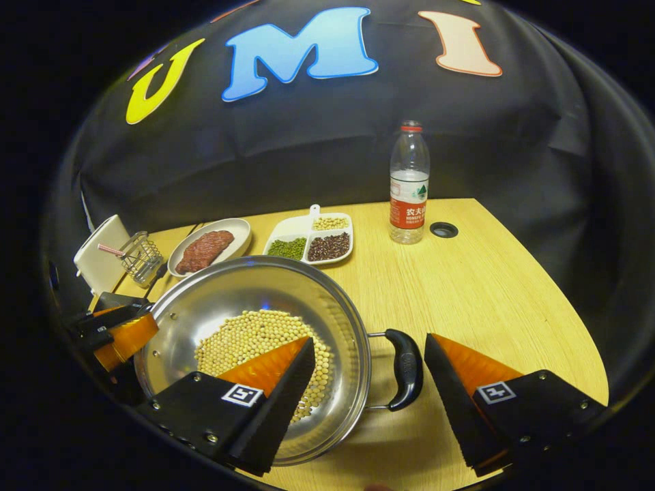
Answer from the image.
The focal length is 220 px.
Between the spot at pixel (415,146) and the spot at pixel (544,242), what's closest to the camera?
The spot at pixel (415,146) is the nearer one.
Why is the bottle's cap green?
The bottle's cap is actually red, not green.
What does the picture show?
A gripper's jaws reach over a wooden table with a metal pan of pale beans, a plate of reddish meat-like food, a divided dish of beans and a plastic bottle, with colourful letters on a black backdrop.
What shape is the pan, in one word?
Round
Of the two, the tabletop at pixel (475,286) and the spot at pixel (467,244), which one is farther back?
I'd go with the spot at pixel (467,244).
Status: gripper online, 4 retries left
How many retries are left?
4 retries
